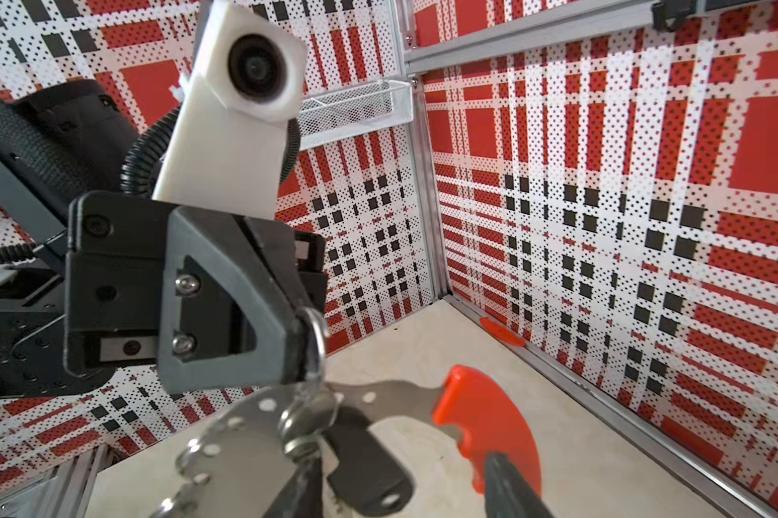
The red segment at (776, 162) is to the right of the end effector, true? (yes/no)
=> Yes.
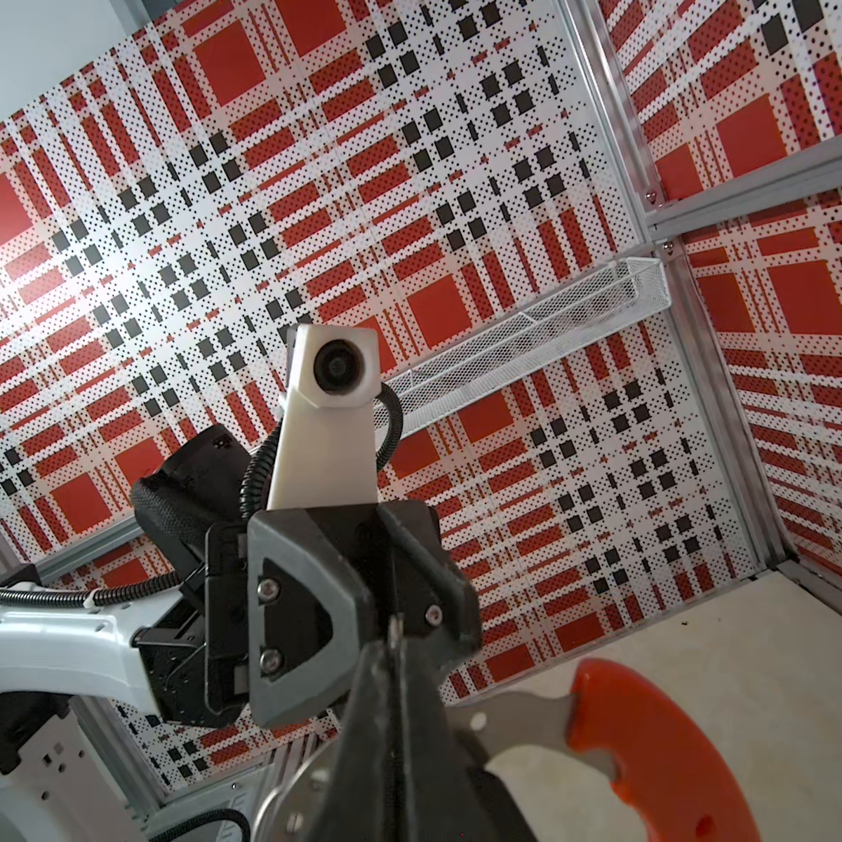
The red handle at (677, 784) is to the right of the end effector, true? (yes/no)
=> Yes.
